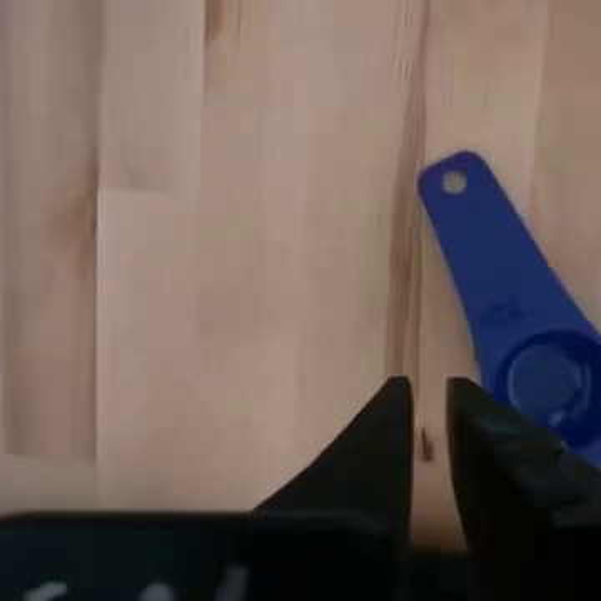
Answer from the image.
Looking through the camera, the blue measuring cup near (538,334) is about 20.8 centimetres away.
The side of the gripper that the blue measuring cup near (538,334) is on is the right.
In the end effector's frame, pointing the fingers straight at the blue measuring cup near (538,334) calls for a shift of 4.9 centimetres to the right and 2.8 centimetres down.
